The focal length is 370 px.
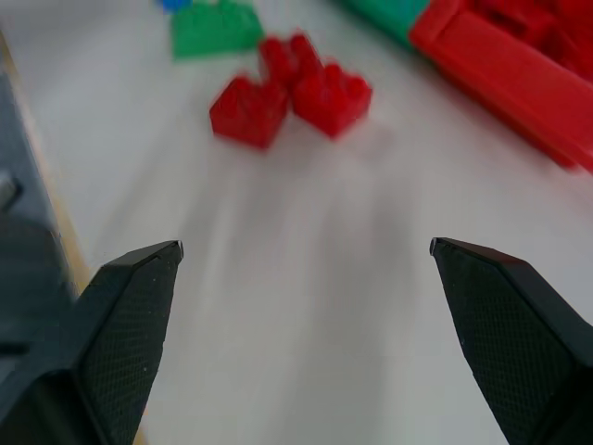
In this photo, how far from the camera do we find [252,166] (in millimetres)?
186

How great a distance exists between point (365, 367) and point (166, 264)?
3.33 inches

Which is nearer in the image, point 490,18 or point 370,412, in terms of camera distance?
point 370,412

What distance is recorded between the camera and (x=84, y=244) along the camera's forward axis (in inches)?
6.29

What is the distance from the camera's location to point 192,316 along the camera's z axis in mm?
144

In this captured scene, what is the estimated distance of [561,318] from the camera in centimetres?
6.2

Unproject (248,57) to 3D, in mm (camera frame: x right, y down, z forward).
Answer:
(-28, -103, 232)

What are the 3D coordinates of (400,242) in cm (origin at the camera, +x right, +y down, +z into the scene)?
(4.8, 1.0, 16.3)

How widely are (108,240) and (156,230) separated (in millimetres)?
21

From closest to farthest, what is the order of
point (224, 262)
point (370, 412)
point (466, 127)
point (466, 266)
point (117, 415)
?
point (117, 415) < point (466, 266) < point (370, 412) < point (224, 262) < point (466, 127)

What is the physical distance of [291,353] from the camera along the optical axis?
0.451 ft

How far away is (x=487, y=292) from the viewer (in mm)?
77

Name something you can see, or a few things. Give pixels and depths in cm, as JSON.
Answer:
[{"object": "red blocks", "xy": [249, 110], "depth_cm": 18.3}]

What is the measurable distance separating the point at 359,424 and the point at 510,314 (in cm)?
7.8

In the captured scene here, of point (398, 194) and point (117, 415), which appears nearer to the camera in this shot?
point (117, 415)

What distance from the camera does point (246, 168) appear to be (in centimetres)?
18.5

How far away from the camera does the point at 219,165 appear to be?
0.19 meters

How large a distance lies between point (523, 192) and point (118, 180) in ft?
0.65
